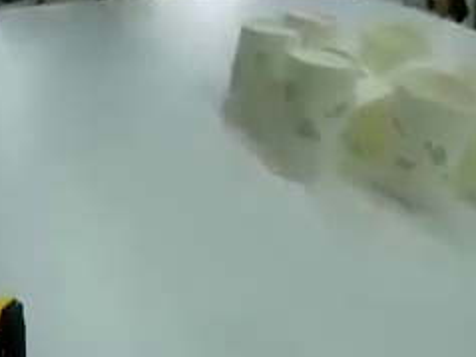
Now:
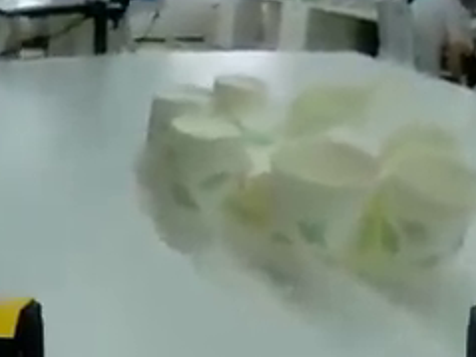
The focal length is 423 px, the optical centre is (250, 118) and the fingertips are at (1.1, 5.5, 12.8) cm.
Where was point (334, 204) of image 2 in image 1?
[452, 128]
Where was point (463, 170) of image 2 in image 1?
out of view
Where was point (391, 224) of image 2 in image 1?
out of view
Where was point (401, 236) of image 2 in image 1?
out of view
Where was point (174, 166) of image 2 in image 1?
[294, 97]
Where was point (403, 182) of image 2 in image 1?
out of view
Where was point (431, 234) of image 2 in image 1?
out of view
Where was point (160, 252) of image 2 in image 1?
[261, 186]
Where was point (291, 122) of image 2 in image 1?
[366, 55]
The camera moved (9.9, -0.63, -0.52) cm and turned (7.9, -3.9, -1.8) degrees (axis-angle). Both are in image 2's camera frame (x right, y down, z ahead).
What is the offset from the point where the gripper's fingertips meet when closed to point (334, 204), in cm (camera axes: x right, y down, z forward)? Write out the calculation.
In image 1: (452, 128)
Lens distortion: too large to triangulate
Depth ≈ 23.7 cm
Right of the camera ≈ 4.8 cm
Down from the camera ≈ 5.0 cm
Offset = (right, down, depth) - fingertips = (4.8, 5.0, 23.7) - (1.1, 5.5, 12.8) = (3.7, -0.5, 10.9) cm
Between the fingers? no
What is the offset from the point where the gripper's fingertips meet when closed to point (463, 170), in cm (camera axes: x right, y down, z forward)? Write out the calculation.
In image 1: out of view, so can't triangulate
Depth ≈ 26.9 cm
Right of the camera ≈ 14.9 cm
Down from the camera ≈ 3.6 cm
Offset = (right, down, depth) - fingertips = (14.9, 3.6, 26.9) - (1.1, 5.5, 12.8) = (13.8, -1.9, 14.1) cm
Between the fingers? no
